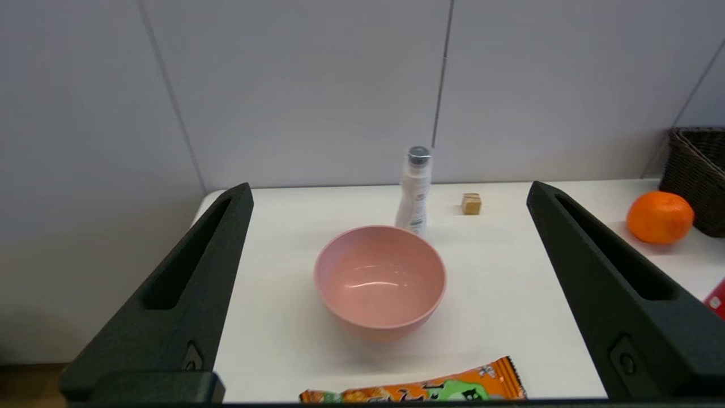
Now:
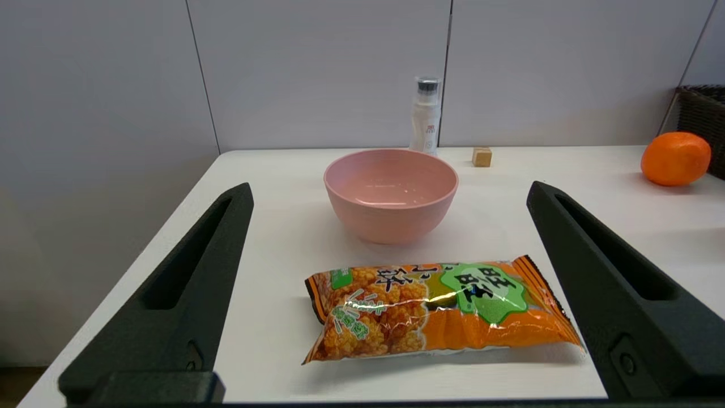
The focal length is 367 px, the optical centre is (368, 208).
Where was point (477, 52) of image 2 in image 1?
[470, 97]
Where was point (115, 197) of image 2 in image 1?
[100, 231]
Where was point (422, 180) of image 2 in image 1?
[411, 259]
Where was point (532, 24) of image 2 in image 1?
[528, 70]
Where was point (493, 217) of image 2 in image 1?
[479, 291]
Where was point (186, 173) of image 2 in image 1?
[171, 209]
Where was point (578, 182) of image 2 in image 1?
hidden
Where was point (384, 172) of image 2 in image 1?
[374, 247]
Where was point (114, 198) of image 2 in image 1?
[99, 231]
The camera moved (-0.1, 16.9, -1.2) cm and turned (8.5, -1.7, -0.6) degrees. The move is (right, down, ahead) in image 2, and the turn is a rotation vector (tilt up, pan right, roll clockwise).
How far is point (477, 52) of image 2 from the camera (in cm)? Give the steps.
In image 1: (470, 97)
Lens distortion: small
Corrected for the turn = (470, 97) rotated by (-8.5, 1.7, 0.6) degrees = (479, 155)
Parallax in y = 155 − 52 = 103 px
Pixels from centre = 155 − 208 = -53 px
Depth = (focal length × move down − pixels from centre × move ahead) ÷ parallax = (367 × 16.9 − (-53) × (-1.2)) ÷ 103 = (6202.3 − 63.6) ÷ 103 = 6138.7 ÷ 103 = 59.6 cm
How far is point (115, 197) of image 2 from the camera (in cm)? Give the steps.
In image 1: (100, 231)
Lens distortion: small
Corrected for the turn = (100, 231) rotated by (-8.5, 1.7, 0.6) degrees = (111, 283)
Parallax in y = 283 − 197 = 86 px
Pixels from centre = 283 − 208 = 75 px
Depth = (focal length × move down − pixels from centre × move ahead) ÷ parallax = (367 × 16.9 − 75 × (-1.2)) ÷ 86 = (6202.3 − (-90)) ÷ 86 = 6292.3 ÷ 86 = 73.2 cm
